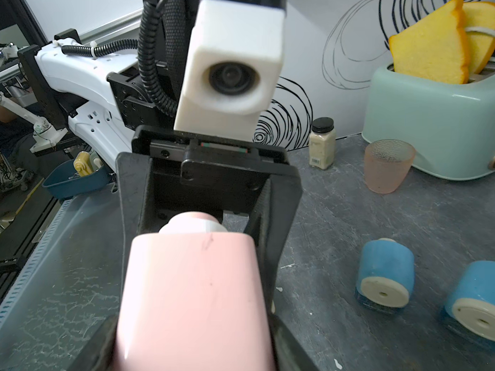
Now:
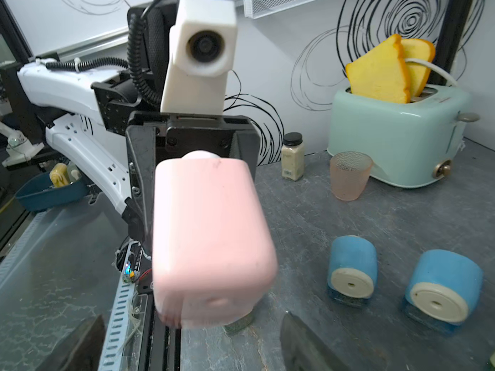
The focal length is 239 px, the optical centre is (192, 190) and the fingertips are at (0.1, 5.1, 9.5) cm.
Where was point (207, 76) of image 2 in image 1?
[232, 113]
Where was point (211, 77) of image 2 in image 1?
[238, 114]
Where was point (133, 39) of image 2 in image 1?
[145, 35]
